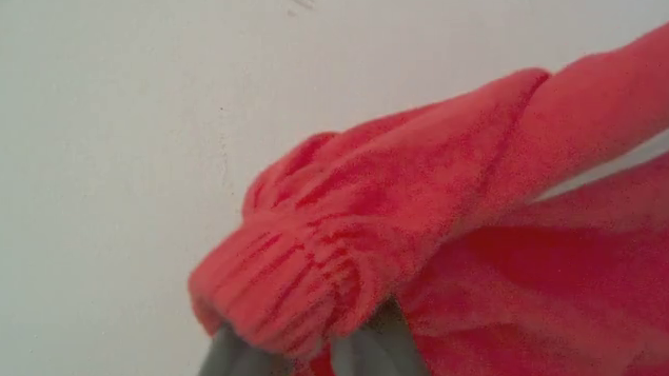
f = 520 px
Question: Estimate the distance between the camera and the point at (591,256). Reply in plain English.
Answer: Its depth is about 15.9 cm.

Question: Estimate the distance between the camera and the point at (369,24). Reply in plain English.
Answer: Its depth is about 23.9 cm.

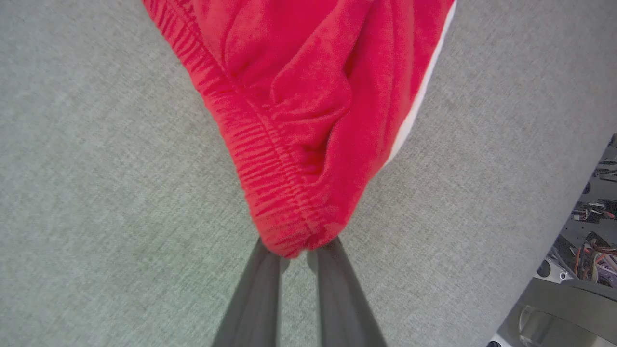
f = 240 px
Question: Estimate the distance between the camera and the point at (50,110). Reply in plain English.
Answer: Its depth is about 11.7 cm.

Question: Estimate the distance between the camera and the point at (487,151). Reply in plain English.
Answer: Its depth is about 12.7 cm.

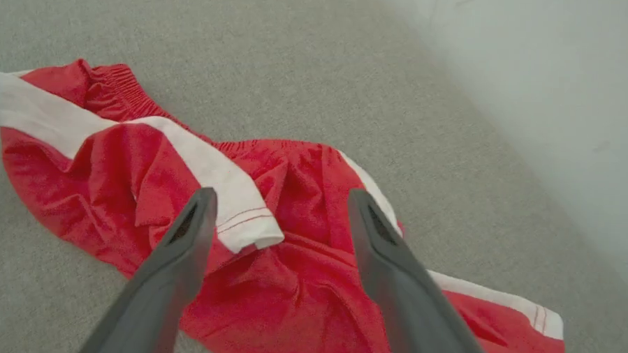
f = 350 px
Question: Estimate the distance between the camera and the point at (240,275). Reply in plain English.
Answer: Its depth is about 18.6 cm.

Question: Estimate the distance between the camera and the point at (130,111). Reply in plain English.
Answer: Its depth is about 22.8 cm.

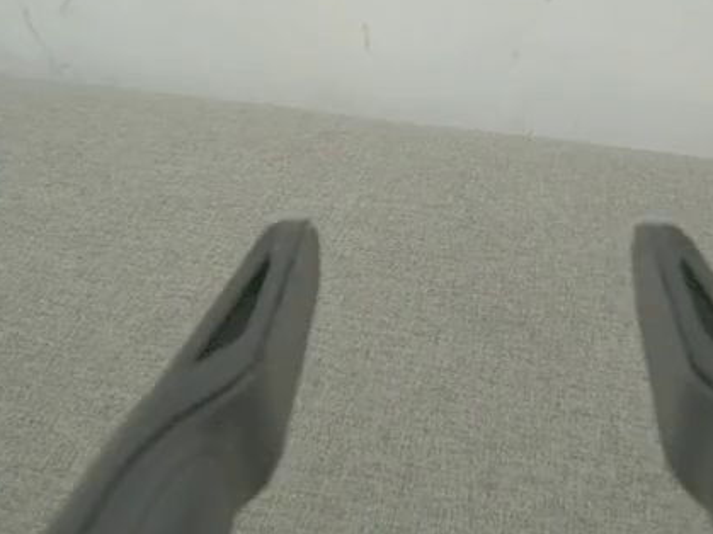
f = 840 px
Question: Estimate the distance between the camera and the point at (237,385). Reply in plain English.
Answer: Its depth is about 8.9 cm.

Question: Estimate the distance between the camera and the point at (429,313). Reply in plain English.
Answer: Its depth is about 33.5 cm.

